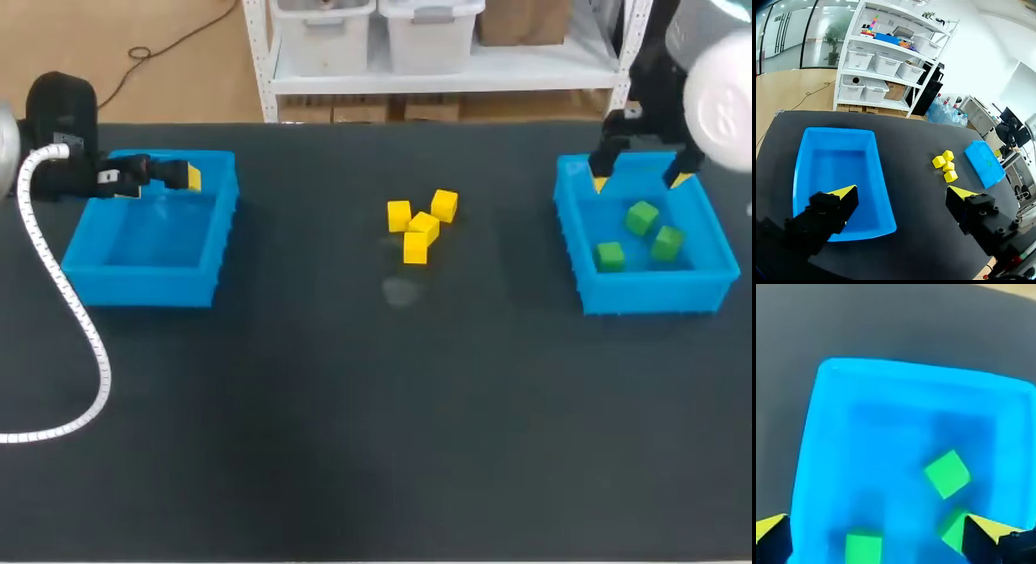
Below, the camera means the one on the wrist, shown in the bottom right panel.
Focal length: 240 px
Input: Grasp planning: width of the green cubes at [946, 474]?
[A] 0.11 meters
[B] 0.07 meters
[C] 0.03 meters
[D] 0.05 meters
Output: C
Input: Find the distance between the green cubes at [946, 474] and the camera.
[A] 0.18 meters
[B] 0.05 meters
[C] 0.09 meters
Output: A
